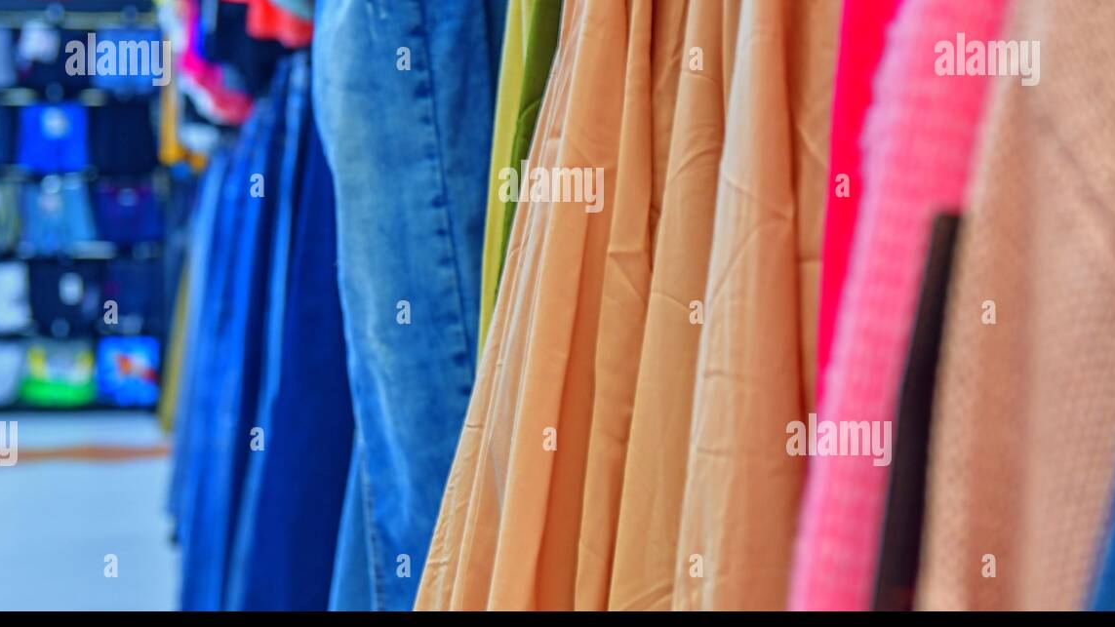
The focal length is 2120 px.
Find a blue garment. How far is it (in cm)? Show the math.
Pixel: (232, 355)
Opposite edges: (197, 609), (281, 73)
Apparent size = √((281 − 197)² + (609 − 73)²) = 543 px
Real size ≈ 78.8 cm
Depth = focal length × real size ÷ apparent size = 2120 × 78.8 ÷ 543 = 307.7 cm
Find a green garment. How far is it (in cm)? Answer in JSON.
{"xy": [529, 32], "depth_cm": 175.6}
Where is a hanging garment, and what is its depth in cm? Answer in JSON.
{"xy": [483, 390], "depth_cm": 166.4}
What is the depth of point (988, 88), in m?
1.13
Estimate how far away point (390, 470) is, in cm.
193.7
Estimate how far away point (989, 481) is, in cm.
112.4
